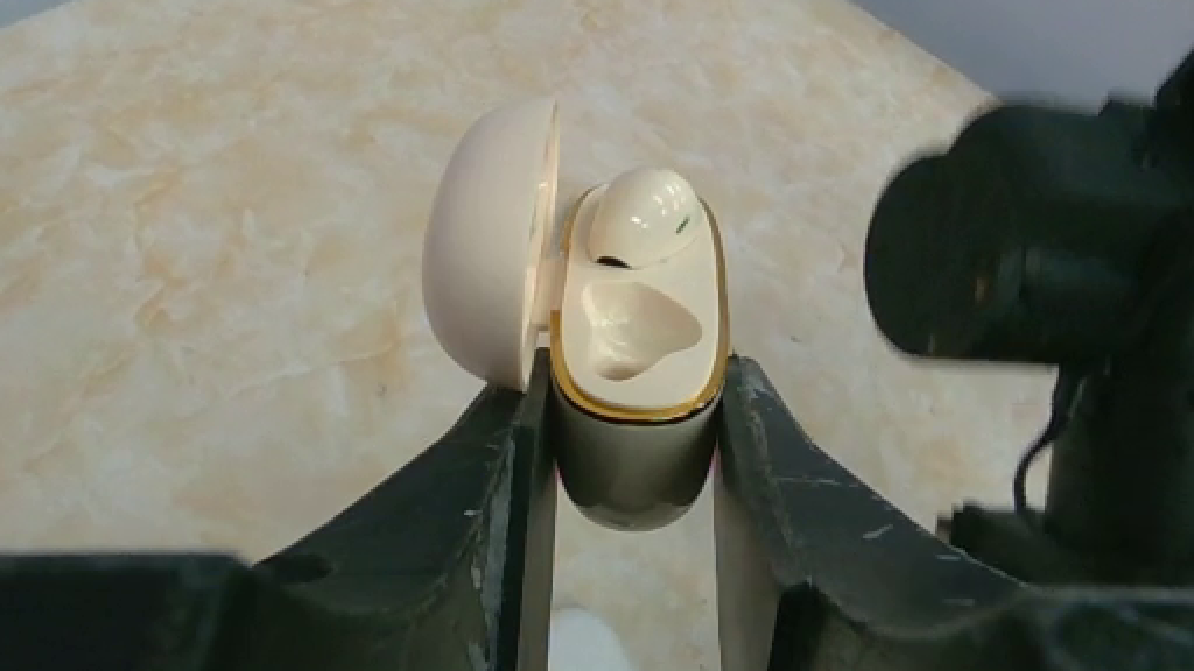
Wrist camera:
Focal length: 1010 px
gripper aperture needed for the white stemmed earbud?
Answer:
15 mm
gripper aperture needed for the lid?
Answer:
14 mm
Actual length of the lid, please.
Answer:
35 mm
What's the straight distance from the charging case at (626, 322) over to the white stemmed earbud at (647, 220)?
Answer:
16 mm
